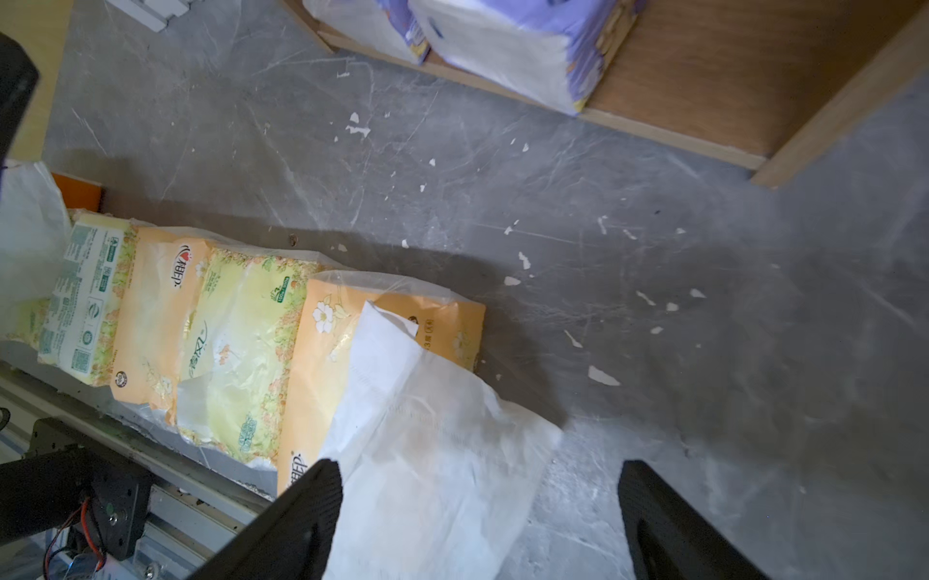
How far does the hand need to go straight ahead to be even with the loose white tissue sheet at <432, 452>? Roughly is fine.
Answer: Approx. 0.04 m.
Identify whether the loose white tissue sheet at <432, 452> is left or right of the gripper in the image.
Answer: Left.
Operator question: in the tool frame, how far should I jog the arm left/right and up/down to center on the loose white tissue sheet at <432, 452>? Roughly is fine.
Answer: Left: 0.02 m; down: 0.04 m.
